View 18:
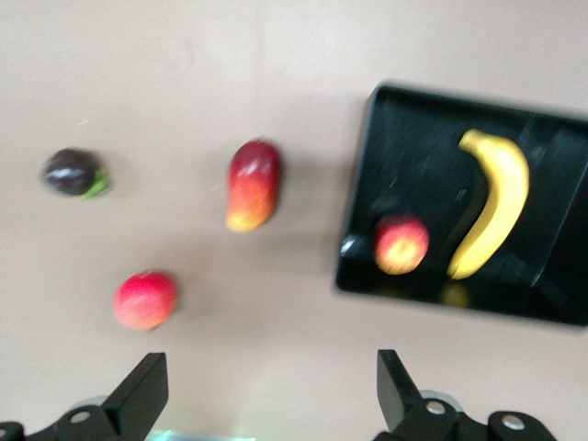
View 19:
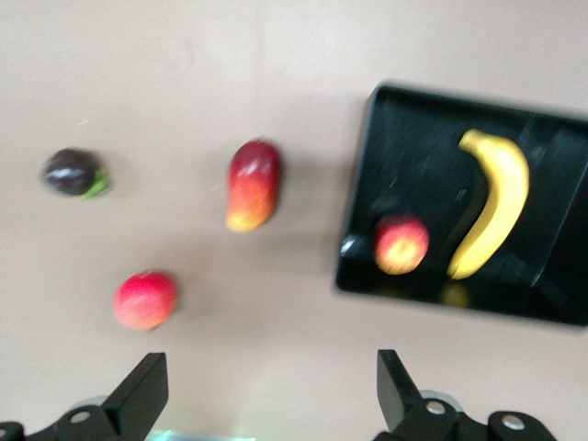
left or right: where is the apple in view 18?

Right.

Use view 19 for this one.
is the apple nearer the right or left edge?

Right.

